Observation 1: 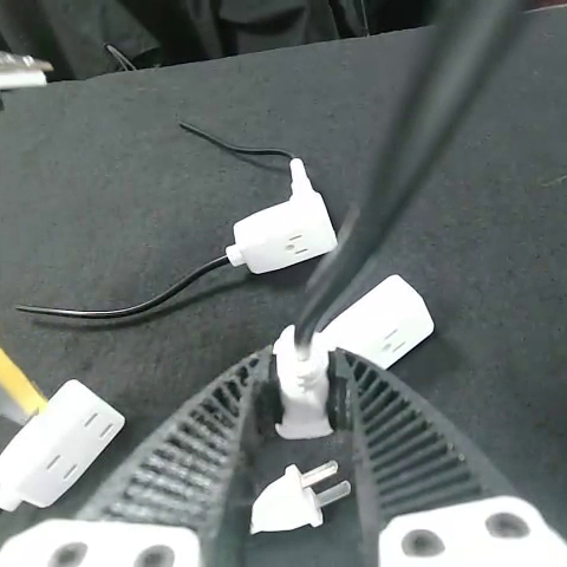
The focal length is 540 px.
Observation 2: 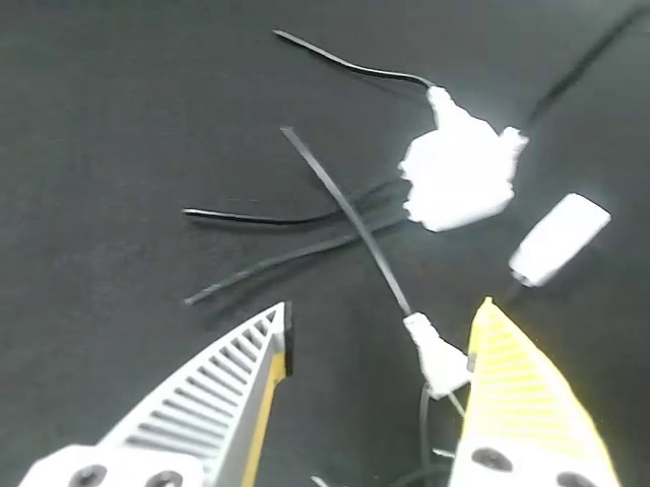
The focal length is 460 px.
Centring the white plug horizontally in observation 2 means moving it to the left.
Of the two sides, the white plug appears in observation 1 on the left.
